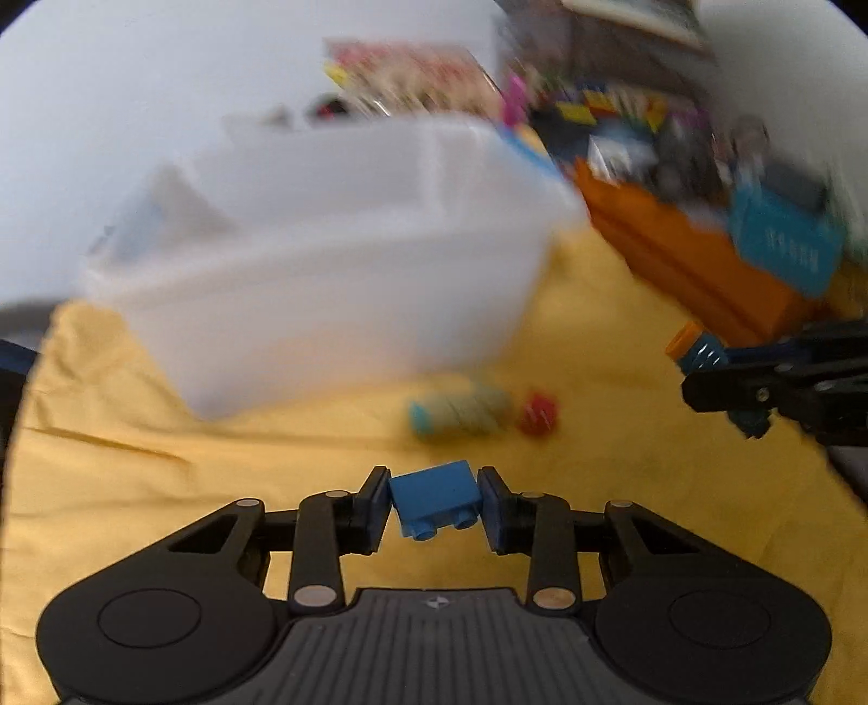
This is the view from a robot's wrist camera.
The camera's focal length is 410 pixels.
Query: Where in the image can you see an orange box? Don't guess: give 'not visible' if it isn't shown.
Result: (678,261)
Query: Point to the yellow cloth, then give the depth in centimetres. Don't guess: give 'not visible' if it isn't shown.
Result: (163,488), 20.3 cm
